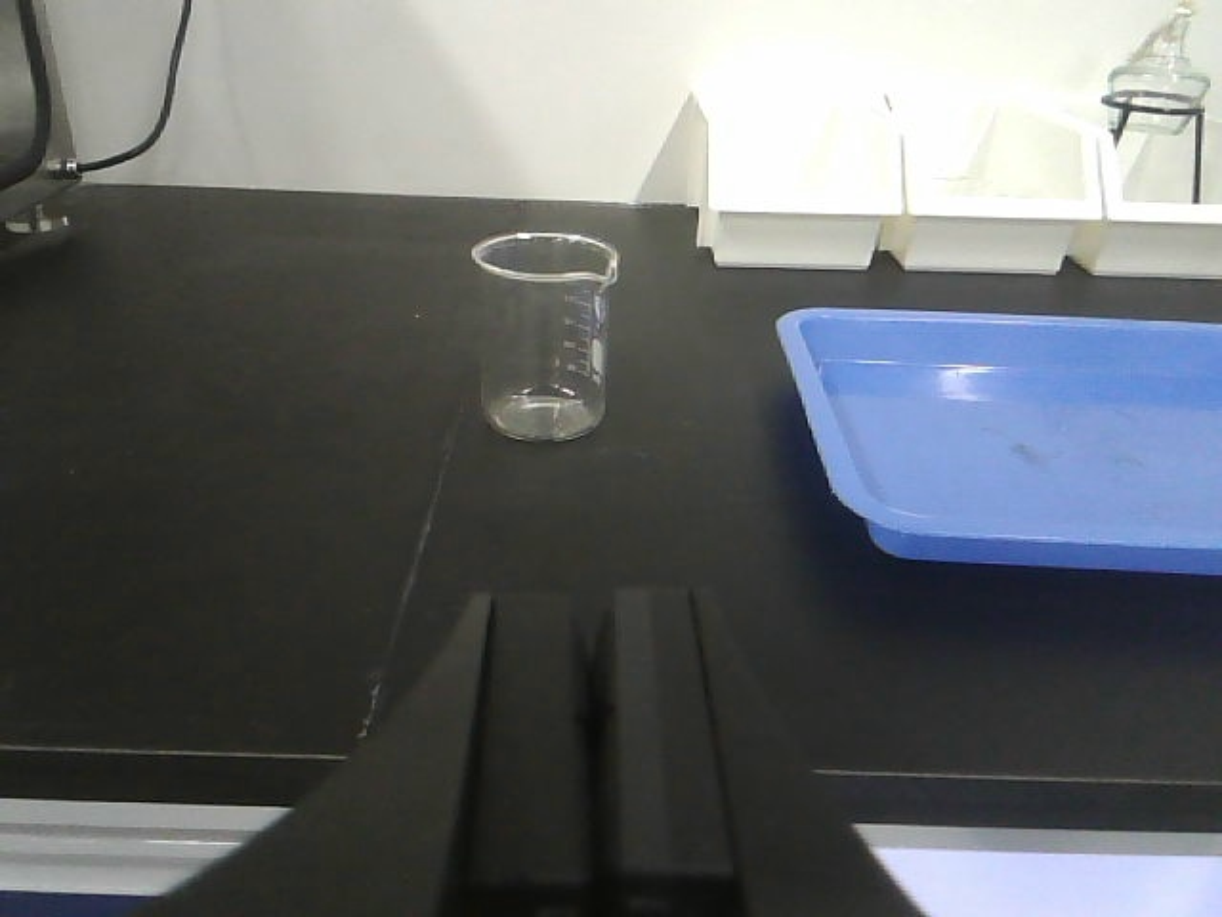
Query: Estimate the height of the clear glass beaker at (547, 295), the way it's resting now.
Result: 9.7 centimetres.
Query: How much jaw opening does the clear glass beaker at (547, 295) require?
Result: 6.3 centimetres.
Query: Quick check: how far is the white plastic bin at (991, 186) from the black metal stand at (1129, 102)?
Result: 13.9 centimetres.
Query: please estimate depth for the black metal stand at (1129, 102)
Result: 80.3 centimetres.
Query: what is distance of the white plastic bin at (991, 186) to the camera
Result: 91.6 centimetres.
